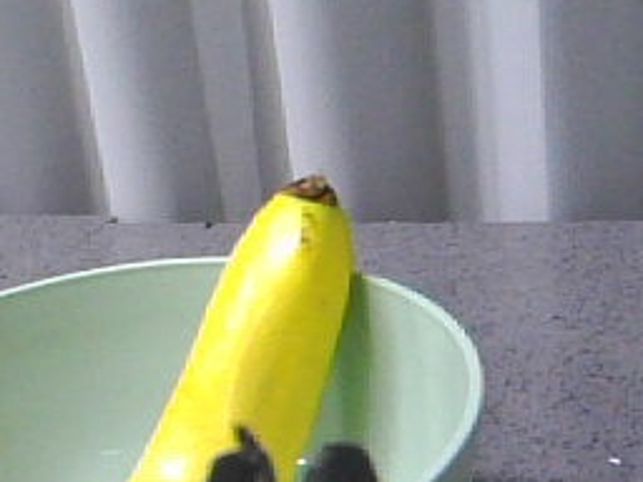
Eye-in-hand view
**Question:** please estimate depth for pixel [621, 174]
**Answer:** 28.0 in.

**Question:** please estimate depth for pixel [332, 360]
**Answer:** 15.2 in.

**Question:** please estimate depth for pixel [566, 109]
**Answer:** 27.2 in.

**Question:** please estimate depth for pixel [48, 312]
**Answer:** 16.2 in.

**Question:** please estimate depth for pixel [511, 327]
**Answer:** 22.4 in.

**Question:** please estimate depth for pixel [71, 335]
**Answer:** 16.3 in.

